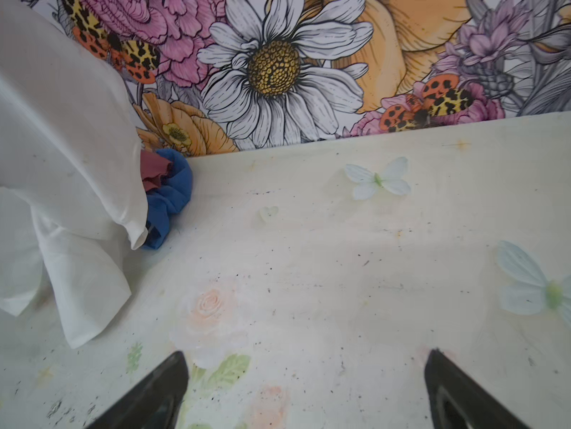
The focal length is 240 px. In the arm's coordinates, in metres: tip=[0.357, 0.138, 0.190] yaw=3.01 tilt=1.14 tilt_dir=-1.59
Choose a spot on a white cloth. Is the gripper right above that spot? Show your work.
White cloth: pixel (53, 140)
Where the gripper would land: (348, 398)
Gap right in the image: about -0.250 m
Gap up in the image: about 0.196 m
Image right, in the arm's axes = (cos(yaw), sin(yaw)) = (cos(3.01), sin(3.01)) = (-0.991, 0.131)
Image up, in the arm's axes = (-sin(yaw), cos(yaw)) = (-0.131, -0.991)
Move = gap right * image right + gap up * image up = -0.250 * (-0.991, 0.131) + 0.196 * (-0.131, -0.991) = (0.222, -0.227) m
New position = tip + move = (0.357, 0.138) + (0.222, -0.227) = (0.579, -0.089) m
Distance to move = sqrt(0.222^2 + (-0.227)^2) = 0.318 m
Lined up (within 0.02 m)? 0.318 >= 0.02, so no
